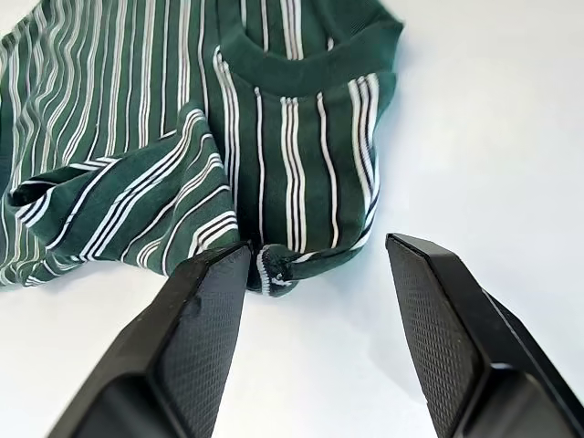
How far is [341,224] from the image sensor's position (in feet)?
0.42

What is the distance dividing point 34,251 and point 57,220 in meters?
0.09

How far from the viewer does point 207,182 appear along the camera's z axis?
0.15 m

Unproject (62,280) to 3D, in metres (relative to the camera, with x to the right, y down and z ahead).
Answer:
(-0.193, 0.039, 0.226)

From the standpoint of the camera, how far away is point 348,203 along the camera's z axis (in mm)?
130

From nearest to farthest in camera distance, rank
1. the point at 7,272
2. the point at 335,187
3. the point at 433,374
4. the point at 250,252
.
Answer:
the point at 433,374
the point at 250,252
the point at 335,187
the point at 7,272

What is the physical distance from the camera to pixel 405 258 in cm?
8.2

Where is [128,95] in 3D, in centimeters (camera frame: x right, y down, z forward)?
(-14.0, -11.2, 22.7)

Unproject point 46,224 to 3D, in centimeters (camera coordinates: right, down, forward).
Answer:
(-14.9, -0.5, 16.3)

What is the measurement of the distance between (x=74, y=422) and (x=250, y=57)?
0.19m

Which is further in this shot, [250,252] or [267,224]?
[267,224]

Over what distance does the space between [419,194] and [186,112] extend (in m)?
0.16

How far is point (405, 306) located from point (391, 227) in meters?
0.06

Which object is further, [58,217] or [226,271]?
[58,217]

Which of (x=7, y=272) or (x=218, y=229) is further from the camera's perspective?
(x=7, y=272)

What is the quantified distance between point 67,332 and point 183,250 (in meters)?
0.16

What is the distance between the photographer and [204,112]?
0.605ft

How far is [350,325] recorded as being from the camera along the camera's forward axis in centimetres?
13.8

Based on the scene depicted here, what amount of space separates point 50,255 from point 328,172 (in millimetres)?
206

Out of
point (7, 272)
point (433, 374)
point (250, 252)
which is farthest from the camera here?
point (7, 272)

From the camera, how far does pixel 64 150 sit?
245 millimetres

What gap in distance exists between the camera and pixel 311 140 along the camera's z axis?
14.4cm

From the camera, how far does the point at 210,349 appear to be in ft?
0.22
